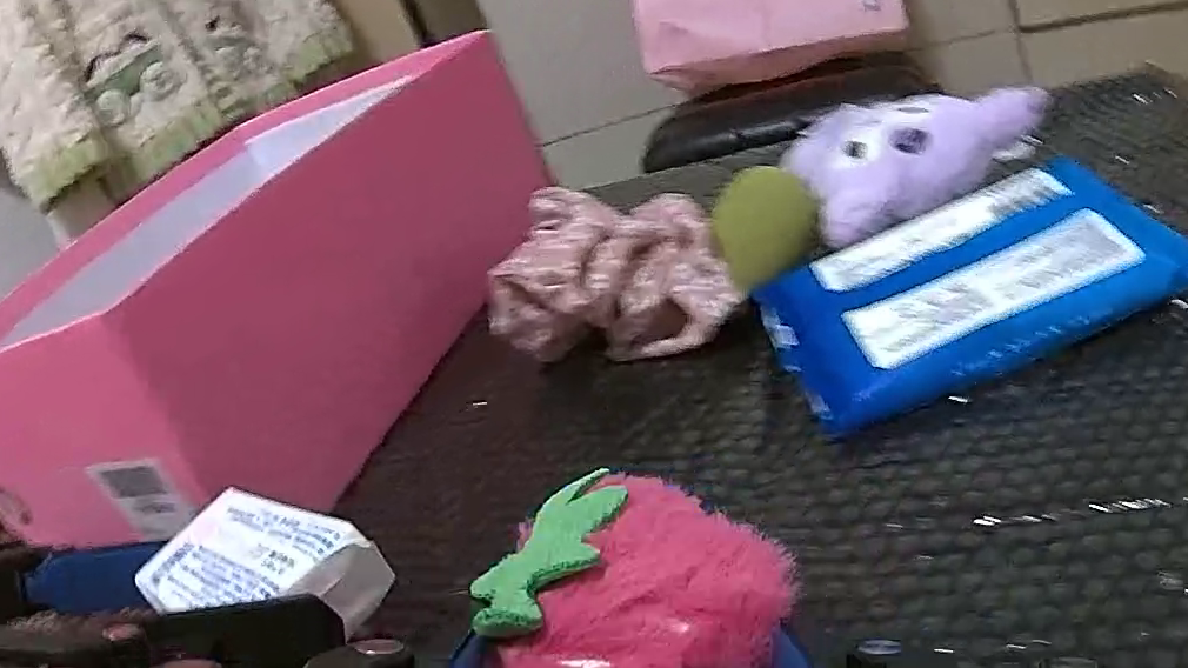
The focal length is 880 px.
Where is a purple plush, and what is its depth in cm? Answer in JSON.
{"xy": [875, 165], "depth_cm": 30.3}
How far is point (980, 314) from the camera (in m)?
0.232
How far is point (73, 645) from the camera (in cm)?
12.5
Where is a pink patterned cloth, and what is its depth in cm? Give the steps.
Location: (640, 276)
Opposite edges: (491, 274), (728, 274)
Apparent size = 728 - 491 = 237 px
Actual size ~ 8.1 cm
Depth = focal length * actual size / apparent size = 880 * 8.1 / 237 = 30.1 cm
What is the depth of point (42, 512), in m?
0.325
